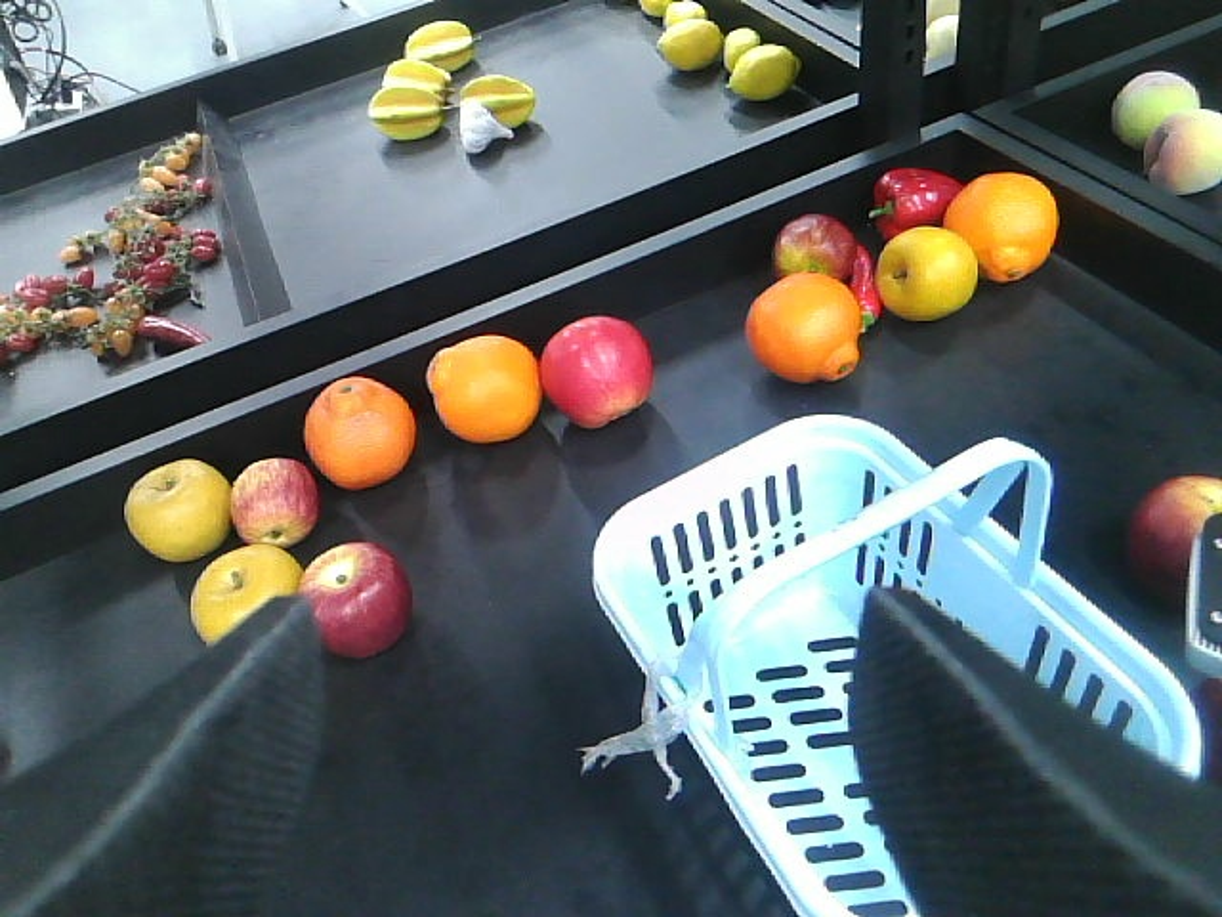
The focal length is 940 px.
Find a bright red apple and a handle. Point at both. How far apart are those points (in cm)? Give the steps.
Bright red apple: pixel (596, 363), depth: about 75.7 cm
Handle: pixel (715, 625), depth: about 39.5 cm
Difference in the image plane: about 13.8 cm
Depth difference = 75.7 - 39.5 = 36.2 cm
Straight-line distance = sqrt(difference in the image plane^2 + depth difference^2) = sqrt(13.8^2 + 36.2^2) = 38.7 cm
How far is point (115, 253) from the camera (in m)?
1.16
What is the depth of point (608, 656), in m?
0.65
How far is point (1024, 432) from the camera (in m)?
0.72
